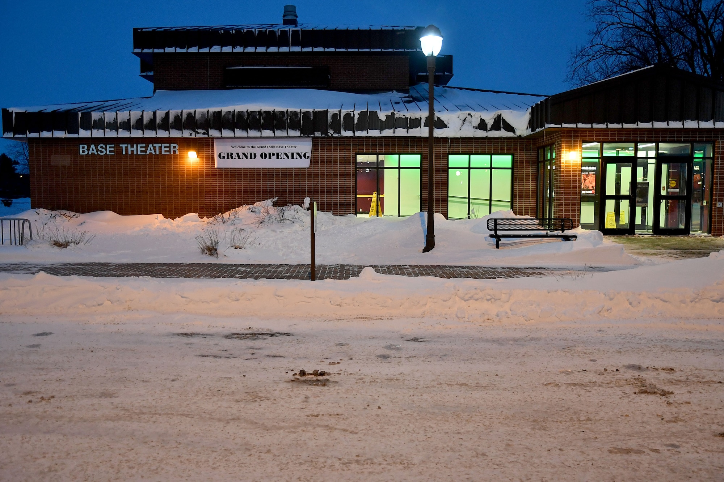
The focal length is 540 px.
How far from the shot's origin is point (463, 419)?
410cm

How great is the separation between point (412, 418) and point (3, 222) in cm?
2455

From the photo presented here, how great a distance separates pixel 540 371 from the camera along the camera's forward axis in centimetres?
521

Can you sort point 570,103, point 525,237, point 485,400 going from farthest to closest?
point 570,103
point 525,237
point 485,400

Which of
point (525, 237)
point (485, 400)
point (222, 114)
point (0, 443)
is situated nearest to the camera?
point (0, 443)

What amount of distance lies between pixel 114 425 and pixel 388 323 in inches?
151

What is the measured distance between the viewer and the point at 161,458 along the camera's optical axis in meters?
3.47

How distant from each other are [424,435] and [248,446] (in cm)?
122

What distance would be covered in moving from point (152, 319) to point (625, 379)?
5.76m

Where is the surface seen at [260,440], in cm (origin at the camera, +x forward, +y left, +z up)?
(374, 70, -138)

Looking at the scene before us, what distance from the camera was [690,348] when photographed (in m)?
5.92

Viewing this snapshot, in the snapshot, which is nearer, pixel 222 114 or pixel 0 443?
pixel 0 443

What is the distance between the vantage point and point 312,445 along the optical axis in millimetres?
3668

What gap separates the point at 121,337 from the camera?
641 cm

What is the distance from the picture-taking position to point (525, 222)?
17.2m

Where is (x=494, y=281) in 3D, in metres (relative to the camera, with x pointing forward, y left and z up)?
(9.10, -2.23, -0.69)

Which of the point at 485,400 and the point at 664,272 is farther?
the point at 664,272

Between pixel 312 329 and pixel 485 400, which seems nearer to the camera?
pixel 485 400

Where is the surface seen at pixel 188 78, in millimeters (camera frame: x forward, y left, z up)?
(26594, 8515, 8008)

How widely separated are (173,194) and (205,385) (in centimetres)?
1928

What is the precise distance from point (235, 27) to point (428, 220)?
19184 mm

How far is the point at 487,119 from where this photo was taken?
21406 millimetres

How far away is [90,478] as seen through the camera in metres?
3.23
